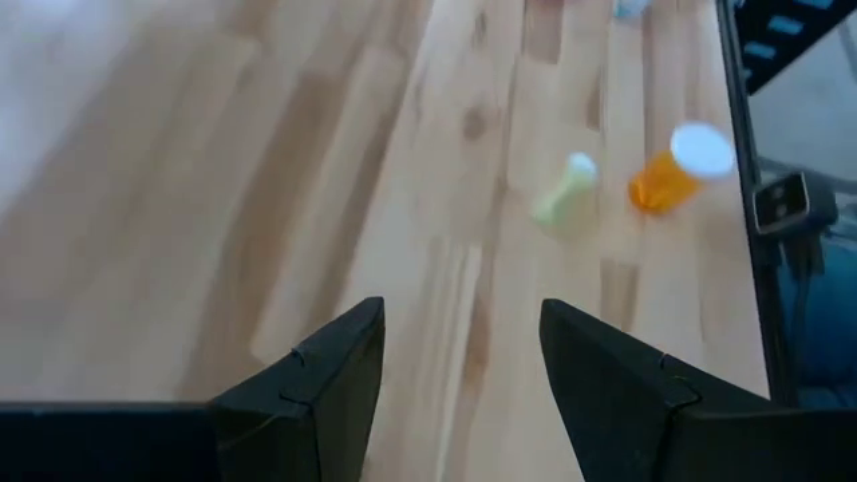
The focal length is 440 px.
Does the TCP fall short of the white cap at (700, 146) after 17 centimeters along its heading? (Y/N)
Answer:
Y.
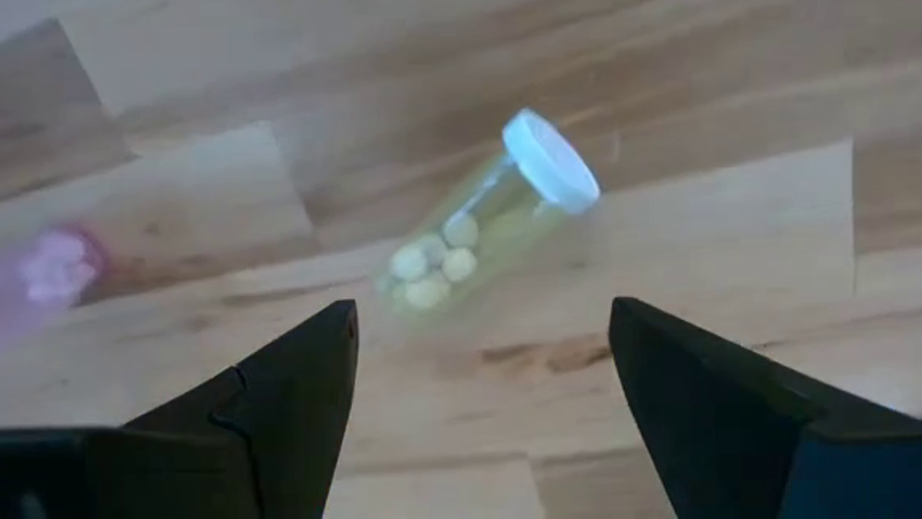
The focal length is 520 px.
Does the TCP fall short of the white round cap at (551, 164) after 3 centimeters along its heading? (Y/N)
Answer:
N.
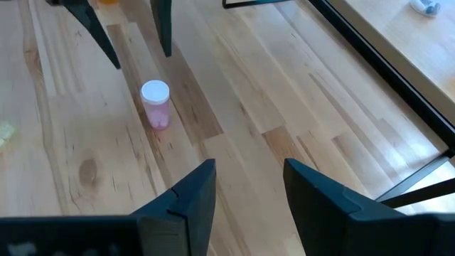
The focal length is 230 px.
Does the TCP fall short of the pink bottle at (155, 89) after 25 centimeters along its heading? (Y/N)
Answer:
N.
